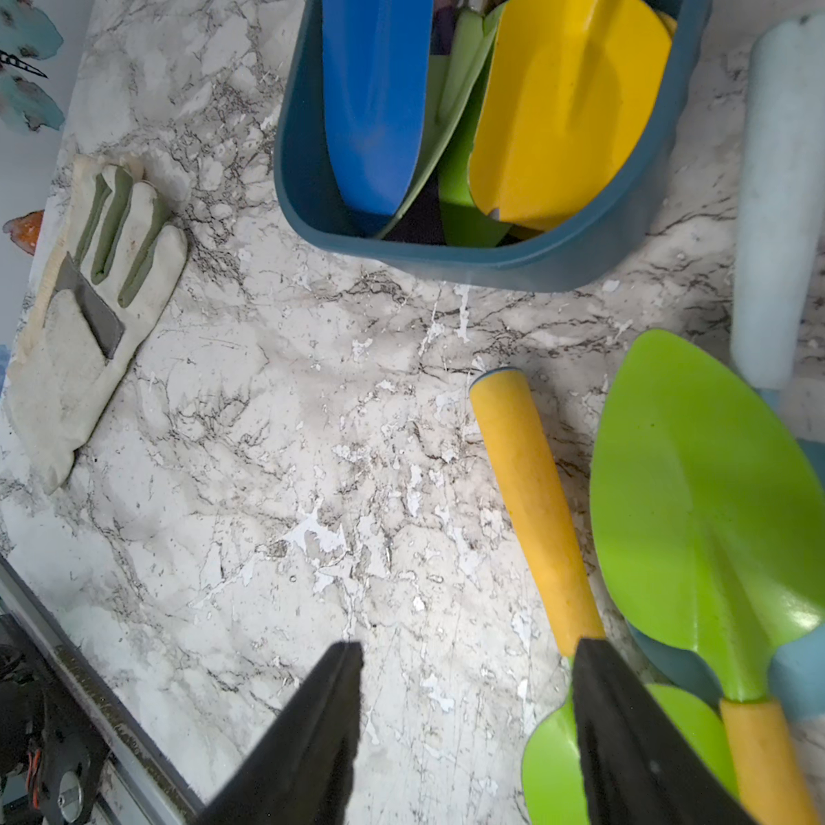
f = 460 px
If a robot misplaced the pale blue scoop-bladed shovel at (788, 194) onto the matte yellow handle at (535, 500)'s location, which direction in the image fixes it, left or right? right
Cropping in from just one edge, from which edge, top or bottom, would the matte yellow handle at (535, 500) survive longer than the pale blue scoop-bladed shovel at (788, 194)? top
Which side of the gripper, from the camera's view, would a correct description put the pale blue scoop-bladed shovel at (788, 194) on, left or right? right
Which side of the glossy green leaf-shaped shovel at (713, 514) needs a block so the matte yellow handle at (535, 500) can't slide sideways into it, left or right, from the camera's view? left
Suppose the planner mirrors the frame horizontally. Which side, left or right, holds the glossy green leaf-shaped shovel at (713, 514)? left
